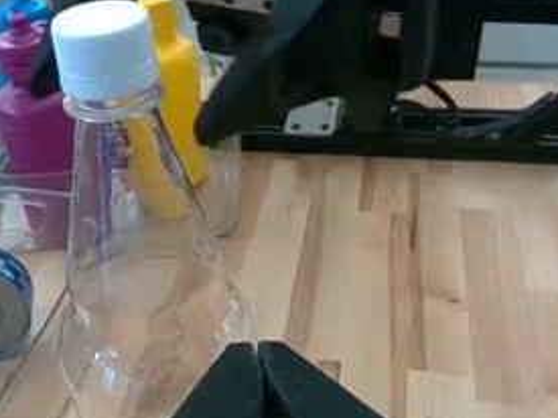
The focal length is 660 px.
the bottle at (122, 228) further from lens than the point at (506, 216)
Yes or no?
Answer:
No
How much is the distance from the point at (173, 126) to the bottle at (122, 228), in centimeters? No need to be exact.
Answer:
roughly 38 centimeters
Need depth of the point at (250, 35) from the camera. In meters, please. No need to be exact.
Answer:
The point at (250, 35) sits about 0.31 meters away.
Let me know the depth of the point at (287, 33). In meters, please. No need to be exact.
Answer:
0.24 meters, roughly.
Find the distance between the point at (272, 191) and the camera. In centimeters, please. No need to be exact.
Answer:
Looks like 64 centimeters.
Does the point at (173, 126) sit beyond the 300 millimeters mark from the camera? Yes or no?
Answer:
Yes
